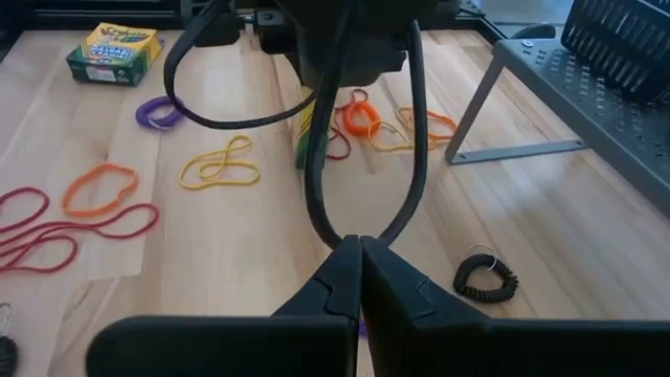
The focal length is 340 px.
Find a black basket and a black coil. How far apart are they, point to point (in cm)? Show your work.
Black basket: at (615, 37), depth ~ 23.2 cm
Black coil: at (489, 296), depth ~ 26.9 cm
Offset in the image plane ~ 20.3 cm
Depth offset = 26.9 - 23.2 = 3.7 cm
Total distance = sqrt(offset in the image plane**2 + depth offset**2) = sqrt(20.3**2 + 3.7**2) = 20.6 cm
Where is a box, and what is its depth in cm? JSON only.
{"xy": [112, 58], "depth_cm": 40.8}
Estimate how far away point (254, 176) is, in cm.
33.5
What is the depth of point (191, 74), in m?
0.440
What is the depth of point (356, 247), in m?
0.093
